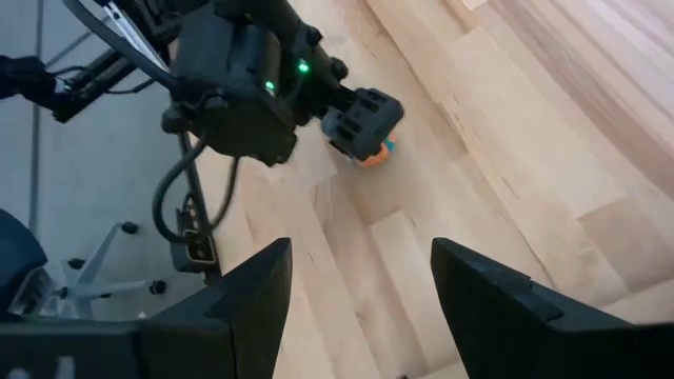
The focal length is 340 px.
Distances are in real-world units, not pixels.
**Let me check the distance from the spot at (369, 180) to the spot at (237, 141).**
20.7 centimeters

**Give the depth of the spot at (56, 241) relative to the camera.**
197.0 centimeters

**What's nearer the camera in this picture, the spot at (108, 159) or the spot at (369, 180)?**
The spot at (369, 180)

